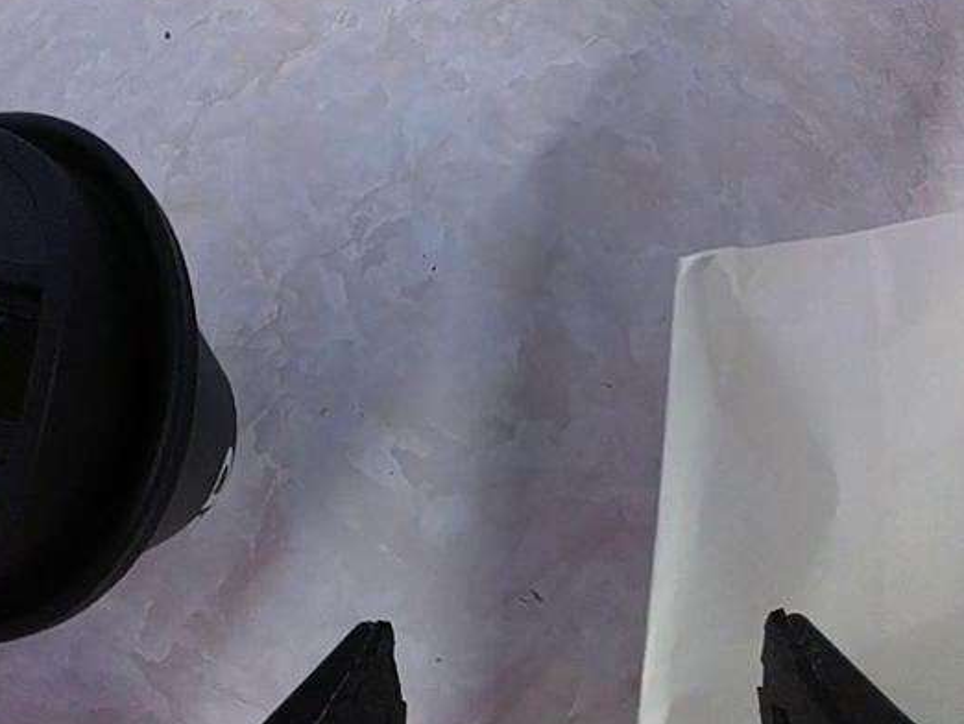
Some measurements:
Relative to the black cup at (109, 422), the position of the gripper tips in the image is lower.
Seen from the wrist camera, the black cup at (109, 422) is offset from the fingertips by 0.065 m left.
